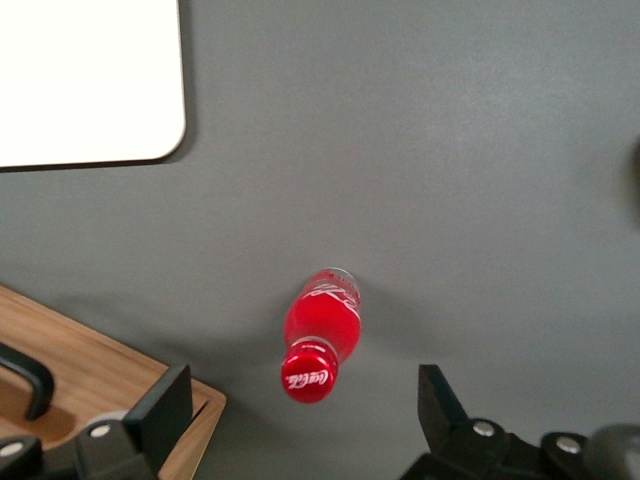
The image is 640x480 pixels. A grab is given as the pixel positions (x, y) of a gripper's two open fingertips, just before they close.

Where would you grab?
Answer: [[269, 344], [356, 363]]

